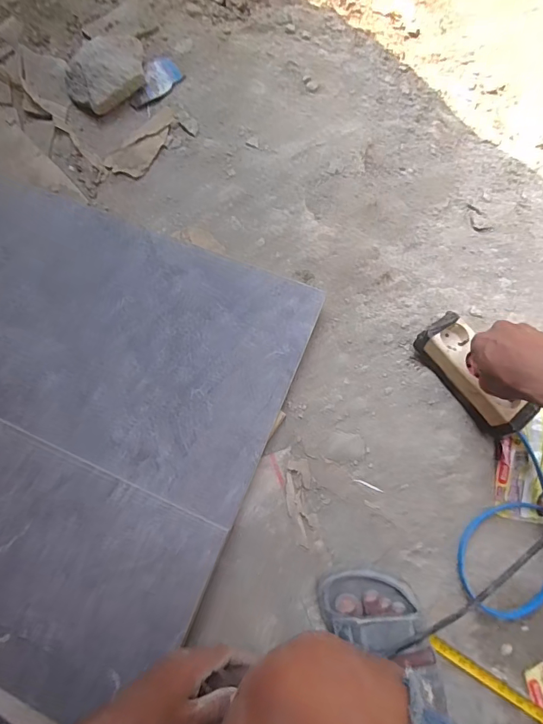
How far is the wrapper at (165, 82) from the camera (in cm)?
69.1
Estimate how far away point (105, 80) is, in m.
0.632
